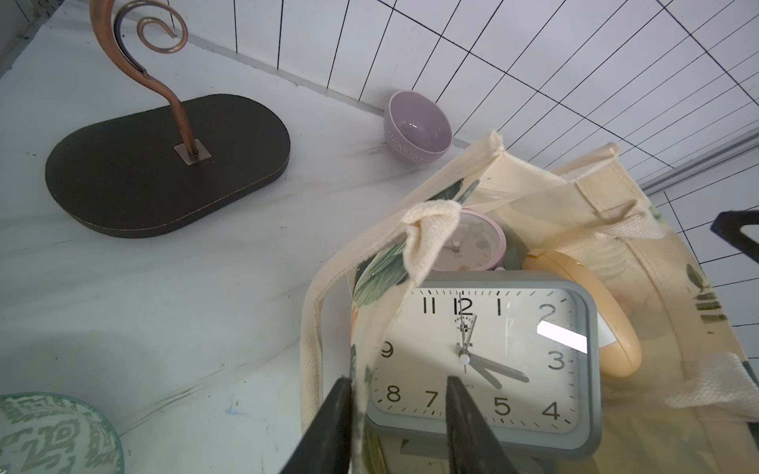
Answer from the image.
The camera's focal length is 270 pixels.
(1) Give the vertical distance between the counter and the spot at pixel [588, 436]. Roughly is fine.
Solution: 195 millimeters
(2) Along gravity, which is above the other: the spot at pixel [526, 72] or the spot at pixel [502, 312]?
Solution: The spot at pixel [502, 312]
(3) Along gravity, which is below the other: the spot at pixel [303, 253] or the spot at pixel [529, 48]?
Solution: The spot at pixel [303, 253]
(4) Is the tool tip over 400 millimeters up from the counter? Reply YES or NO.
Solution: NO
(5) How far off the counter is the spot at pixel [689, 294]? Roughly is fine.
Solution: 233 millimeters
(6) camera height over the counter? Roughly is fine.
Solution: 314 millimeters
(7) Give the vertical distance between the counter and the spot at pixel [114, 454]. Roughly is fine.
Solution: 30 millimeters
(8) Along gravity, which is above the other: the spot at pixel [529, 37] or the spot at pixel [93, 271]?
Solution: The spot at pixel [529, 37]
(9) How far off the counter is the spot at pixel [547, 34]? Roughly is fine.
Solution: 197 millimeters
